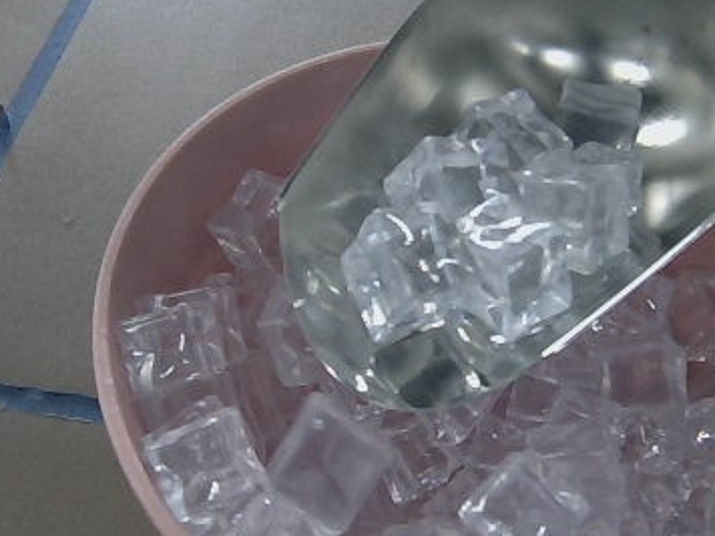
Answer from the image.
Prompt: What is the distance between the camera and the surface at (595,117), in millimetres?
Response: Roughly 249 mm from the viewpoint.

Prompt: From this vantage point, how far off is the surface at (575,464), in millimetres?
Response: Close to 227 mm.

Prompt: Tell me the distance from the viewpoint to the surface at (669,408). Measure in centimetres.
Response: Somewhere near 24.8 cm.

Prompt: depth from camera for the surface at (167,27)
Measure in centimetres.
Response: Depth: 44.5 cm.

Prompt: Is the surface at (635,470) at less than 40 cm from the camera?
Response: Yes.

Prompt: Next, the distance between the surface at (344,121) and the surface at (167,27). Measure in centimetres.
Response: Straight line: 22.6 cm.

